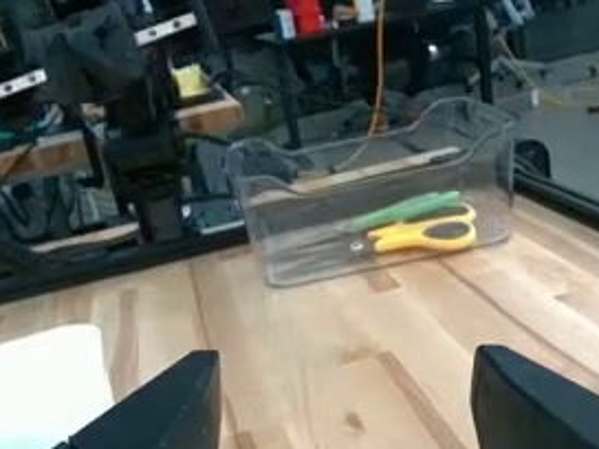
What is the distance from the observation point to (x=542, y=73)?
4730 mm

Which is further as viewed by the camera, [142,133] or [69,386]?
[142,133]

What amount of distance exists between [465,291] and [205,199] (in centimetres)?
37.3

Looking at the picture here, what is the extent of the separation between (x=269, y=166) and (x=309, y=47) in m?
3.660

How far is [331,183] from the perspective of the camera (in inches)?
24.70

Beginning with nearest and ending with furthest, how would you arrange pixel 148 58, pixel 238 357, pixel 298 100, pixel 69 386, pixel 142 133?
1. pixel 69 386
2. pixel 238 357
3. pixel 148 58
4. pixel 142 133
5. pixel 298 100

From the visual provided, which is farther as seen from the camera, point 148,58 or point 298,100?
point 298,100

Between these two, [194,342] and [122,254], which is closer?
[194,342]

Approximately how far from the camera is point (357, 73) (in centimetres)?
427.2

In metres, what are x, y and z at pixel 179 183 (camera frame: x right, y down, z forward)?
(-0.125, -0.042, 0.754)

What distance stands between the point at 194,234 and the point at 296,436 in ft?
1.240

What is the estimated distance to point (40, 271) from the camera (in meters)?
0.762

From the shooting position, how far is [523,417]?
3.40 inches

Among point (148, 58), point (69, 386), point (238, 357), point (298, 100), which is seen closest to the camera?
point (69, 386)

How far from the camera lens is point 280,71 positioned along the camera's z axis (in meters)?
4.185

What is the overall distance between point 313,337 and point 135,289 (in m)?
0.245

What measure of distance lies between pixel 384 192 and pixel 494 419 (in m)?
0.543

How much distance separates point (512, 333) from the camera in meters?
0.497

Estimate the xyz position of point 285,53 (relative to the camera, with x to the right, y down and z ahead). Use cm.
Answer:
(-8.2, -97.3, 417.4)

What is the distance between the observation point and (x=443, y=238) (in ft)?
2.125

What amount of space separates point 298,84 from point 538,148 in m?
3.529

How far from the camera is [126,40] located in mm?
556

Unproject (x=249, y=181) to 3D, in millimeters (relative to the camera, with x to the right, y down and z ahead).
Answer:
(-43, -36, 621)
